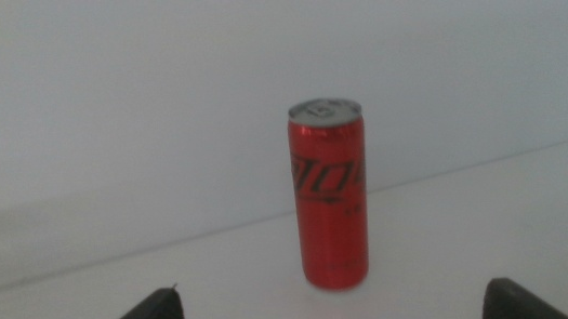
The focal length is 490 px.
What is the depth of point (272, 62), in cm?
44.5
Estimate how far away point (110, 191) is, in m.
0.446
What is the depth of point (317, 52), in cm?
45.7
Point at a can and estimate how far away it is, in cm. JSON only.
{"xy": [330, 195], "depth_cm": 33.4}
